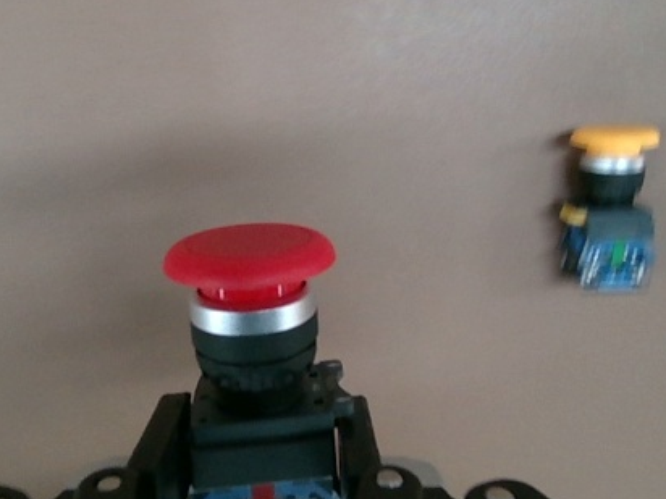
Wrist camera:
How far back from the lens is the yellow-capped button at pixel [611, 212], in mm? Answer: around 299 mm
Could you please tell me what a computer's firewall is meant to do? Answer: Block unwanted network traffic
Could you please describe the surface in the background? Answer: A plain, beige-grey surface
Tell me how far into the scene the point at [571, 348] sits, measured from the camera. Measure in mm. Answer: around 342 mm
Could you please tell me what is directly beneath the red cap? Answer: A silver ring
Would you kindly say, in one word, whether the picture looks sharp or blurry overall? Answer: Blurry
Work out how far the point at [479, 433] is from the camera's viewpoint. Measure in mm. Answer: around 353 mm
